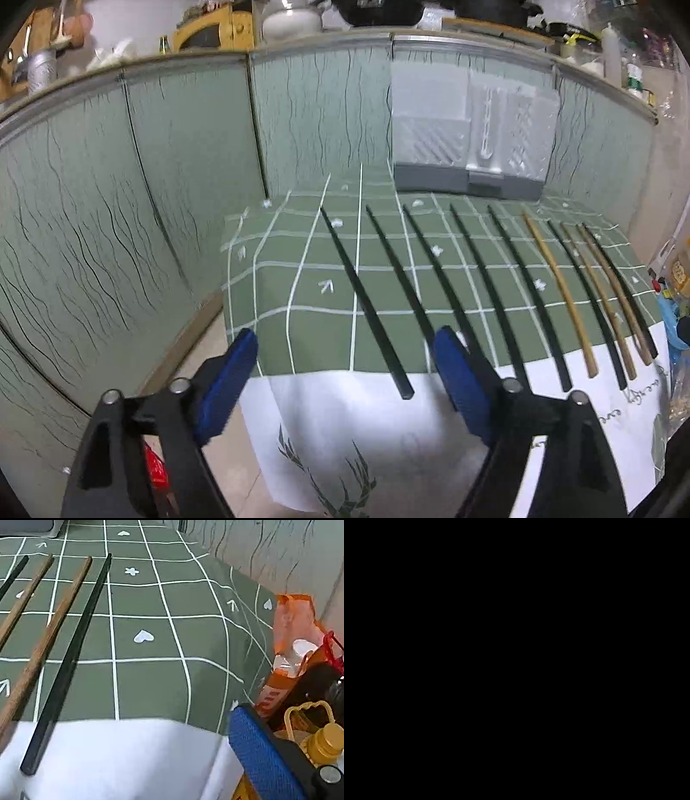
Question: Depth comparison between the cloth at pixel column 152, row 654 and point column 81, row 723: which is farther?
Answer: the cloth at pixel column 152, row 654

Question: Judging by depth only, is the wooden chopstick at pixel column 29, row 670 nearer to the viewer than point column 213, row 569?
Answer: yep

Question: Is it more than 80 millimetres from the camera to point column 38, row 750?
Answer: yep

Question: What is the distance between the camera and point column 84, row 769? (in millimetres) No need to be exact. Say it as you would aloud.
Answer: one hundred fifty-six millimetres

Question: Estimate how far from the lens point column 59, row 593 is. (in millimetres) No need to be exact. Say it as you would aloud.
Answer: two hundred fifty-six millimetres

